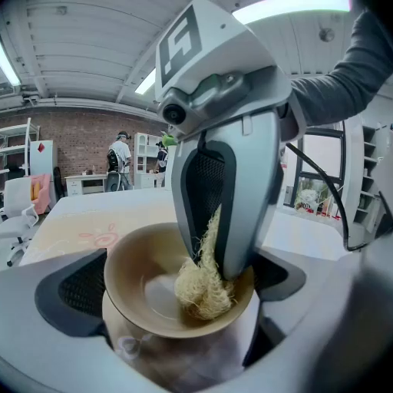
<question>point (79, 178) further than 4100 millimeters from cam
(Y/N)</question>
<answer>N</answer>
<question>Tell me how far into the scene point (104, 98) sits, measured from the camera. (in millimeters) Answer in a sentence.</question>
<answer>From the lens, point (104, 98) is about 1942 millimeters away.</answer>
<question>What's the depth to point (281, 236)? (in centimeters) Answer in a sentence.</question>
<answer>The camera sees point (281, 236) at a depth of 22.0 centimeters.</answer>
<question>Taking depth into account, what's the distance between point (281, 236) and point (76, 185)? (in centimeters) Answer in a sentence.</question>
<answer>The distance separating point (281, 236) and point (76, 185) is roughly 309.4 centimeters.</answer>
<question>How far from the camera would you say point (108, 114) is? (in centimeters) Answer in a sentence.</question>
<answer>The estimated depth of point (108, 114) from the camera is 222.6 centimeters.</answer>
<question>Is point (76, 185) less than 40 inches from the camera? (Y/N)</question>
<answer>N</answer>
